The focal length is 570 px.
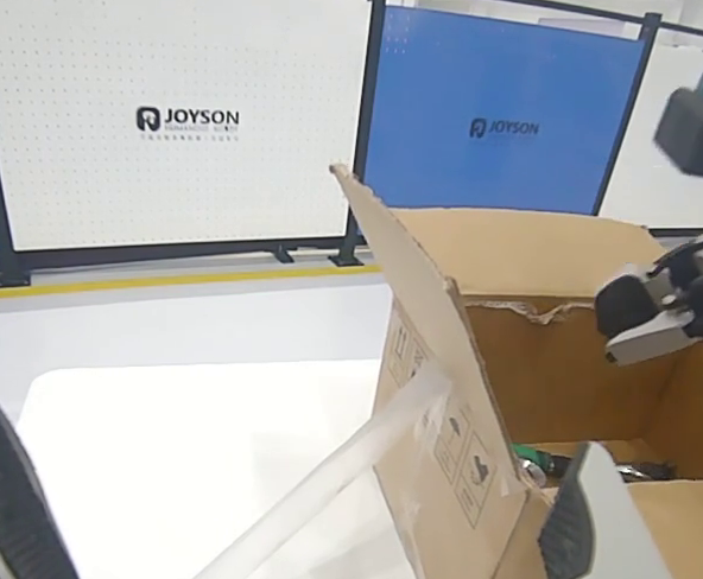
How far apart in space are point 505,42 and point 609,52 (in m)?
0.571

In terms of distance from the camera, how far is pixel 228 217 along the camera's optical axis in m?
2.550

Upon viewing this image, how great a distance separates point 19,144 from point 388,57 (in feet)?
4.925

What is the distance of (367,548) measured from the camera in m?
0.417

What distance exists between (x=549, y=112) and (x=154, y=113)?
181.2 centimetres

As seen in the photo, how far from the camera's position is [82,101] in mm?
2142

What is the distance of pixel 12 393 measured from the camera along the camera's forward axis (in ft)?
5.055

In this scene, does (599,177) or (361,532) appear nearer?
(361,532)

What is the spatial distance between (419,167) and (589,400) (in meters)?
2.359

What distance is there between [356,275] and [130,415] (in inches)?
85.07

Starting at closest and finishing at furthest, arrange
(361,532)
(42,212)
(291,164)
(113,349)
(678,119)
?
(678,119), (361,532), (113,349), (42,212), (291,164)

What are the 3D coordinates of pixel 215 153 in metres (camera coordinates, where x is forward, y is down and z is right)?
(2.428, -0.550, -0.555)

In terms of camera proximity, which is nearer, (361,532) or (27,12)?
(361,532)

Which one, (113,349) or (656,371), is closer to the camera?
(656,371)

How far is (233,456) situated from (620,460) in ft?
1.240

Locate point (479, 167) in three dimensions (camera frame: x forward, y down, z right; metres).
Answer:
(2.960, -0.559, 0.597)

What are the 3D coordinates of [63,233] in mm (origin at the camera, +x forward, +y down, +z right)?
(2268, -242, -1161)

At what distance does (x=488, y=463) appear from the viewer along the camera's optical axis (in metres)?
0.310

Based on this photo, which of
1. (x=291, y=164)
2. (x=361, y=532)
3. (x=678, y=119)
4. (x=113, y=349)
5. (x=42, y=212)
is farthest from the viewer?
(x=291, y=164)

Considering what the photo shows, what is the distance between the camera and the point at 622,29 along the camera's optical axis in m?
3.143

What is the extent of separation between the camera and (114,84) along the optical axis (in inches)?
85.50

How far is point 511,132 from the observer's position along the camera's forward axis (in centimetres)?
294.6

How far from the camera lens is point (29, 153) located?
2.114m
